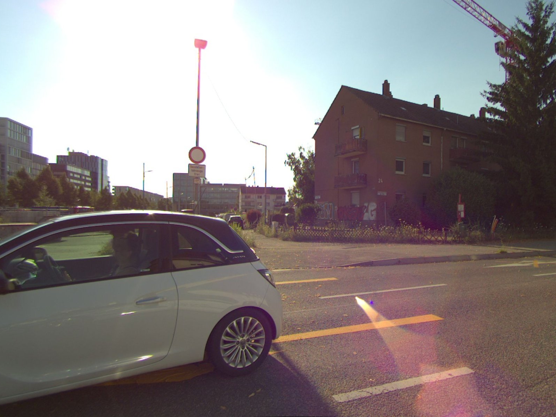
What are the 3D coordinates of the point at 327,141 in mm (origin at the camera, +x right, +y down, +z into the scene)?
(4965, -6347, 33596)

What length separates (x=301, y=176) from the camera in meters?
56.4

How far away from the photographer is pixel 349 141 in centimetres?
2894

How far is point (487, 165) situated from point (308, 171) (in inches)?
1128

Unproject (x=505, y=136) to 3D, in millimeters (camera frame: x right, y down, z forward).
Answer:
(19377, -5899, 28059)

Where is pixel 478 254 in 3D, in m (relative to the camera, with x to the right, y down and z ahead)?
(7.02, 1.53, 11.56)

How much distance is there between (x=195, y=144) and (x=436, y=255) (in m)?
8.94

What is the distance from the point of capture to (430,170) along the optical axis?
30.9 metres

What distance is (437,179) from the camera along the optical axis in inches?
1056

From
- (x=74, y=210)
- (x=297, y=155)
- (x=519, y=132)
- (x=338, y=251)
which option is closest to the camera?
(x=338, y=251)

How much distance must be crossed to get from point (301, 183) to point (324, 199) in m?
19.9

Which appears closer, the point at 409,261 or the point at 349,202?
the point at 409,261

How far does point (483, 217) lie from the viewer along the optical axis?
975 inches

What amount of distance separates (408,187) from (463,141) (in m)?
9.31

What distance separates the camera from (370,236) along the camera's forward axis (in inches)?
687

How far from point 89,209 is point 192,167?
7005 cm

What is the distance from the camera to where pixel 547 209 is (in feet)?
79.8

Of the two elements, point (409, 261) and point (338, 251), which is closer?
point (409, 261)

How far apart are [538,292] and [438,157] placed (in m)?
27.9

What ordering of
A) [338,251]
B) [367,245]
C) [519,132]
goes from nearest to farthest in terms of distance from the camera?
1. [338,251]
2. [367,245]
3. [519,132]

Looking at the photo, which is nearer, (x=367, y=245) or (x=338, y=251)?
(x=338, y=251)

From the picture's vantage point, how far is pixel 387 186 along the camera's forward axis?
93.1ft

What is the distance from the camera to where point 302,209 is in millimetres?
28214
